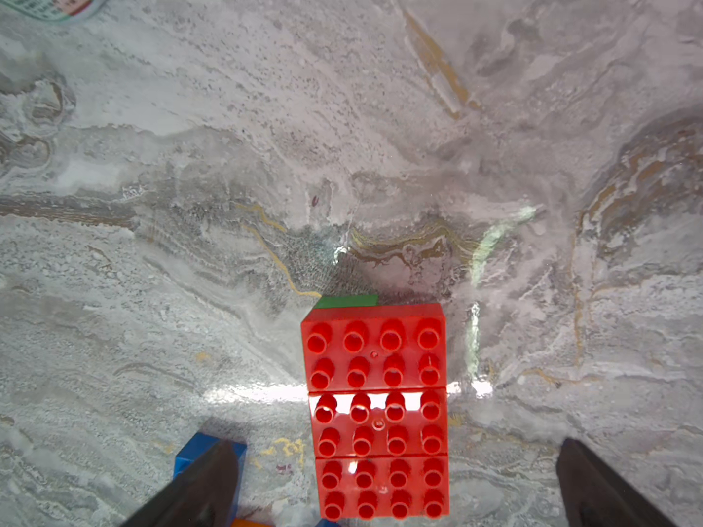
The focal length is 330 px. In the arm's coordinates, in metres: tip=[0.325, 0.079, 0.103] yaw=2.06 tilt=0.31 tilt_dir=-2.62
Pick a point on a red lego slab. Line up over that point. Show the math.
Red lego slab: pixel (376, 380)
Where the gripper would land: (397, 375)
Offset right in the picture ≈ -0.010 m
Offset up in the picture ≈ -0.005 m
Picture right, in the arm's axes = (cos(yaw), sin(yaw)) = (cos(2.06), sin(2.06)) = (-0.470, 0.883)
Picture up, in the arm's axes = (-sin(yaw), cos(yaw)) = (-0.883, -0.470)
Move = offset right * picture right + offset up * picture up = -0.010 * (-0.470, 0.883) + (-0.005) * (-0.883, -0.470) = (0.009, -0.006) m
Goal = tip + move = (0.325, 0.079) + (0.009, -0.006) = (0.334, 0.073) m
Distance to move = sqrt(0.009^2 + (-0.006)^2) = 0.011 m
Lined up before moving (within 0.02 m)? 0.011 < 0.02, so yes
